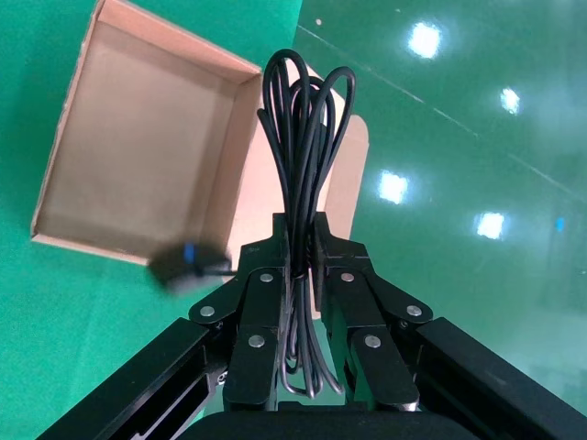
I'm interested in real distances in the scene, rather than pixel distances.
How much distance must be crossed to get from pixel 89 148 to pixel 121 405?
0.382m

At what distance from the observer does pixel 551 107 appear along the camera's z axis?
958mm

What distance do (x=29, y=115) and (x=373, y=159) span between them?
17.88 inches

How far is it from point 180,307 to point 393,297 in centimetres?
38.7

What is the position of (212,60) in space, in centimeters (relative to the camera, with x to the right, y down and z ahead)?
(-9.1, -17.8, 44.2)

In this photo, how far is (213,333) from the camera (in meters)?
0.097

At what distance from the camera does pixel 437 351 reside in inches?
3.59

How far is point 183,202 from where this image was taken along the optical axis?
0.454m

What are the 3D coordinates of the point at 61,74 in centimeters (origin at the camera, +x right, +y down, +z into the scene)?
(-22.7, -14.2, 38.1)

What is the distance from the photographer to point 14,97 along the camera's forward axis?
1.178 feet

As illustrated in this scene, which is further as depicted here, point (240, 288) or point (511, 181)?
point (511, 181)

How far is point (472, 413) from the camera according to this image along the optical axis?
8.5cm

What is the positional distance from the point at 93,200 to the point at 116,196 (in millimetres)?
24

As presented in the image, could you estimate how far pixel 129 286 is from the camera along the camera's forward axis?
0.421 metres

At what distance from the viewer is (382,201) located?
0.641 metres

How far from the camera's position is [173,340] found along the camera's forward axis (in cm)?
9.1

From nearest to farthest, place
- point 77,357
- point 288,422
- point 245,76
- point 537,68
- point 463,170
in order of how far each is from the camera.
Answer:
point 288,422 → point 77,357 → point 245,76 → point 463,170 → point 537,68

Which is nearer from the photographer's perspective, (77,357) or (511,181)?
(77,357)

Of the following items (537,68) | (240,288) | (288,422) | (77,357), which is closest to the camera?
(288,422)

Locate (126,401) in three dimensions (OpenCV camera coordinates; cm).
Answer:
(-3.2, 3.4, 7.4)

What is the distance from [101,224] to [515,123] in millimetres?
844

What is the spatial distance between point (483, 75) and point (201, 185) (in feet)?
2.074

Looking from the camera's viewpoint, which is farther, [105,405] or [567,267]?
[567,267]
